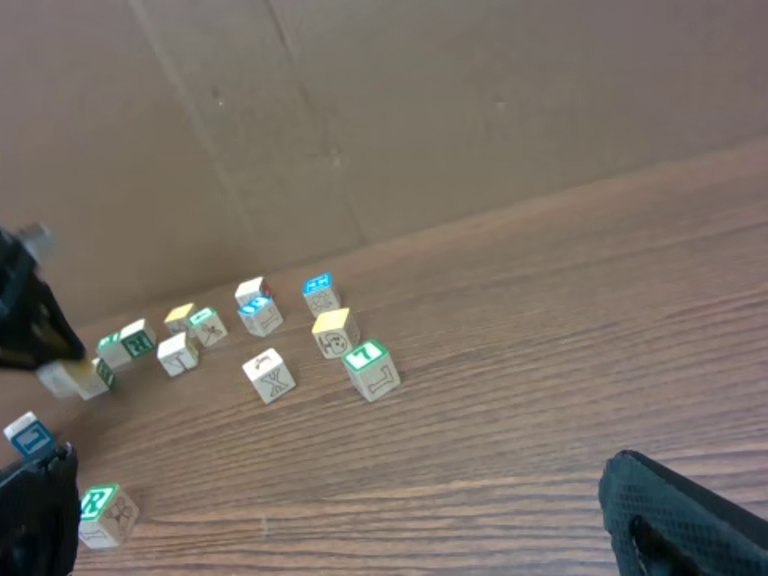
### How broad is the pale football-picture cube at [266, 368]? Answer in cm. A rough figure will do. Digits only.
3

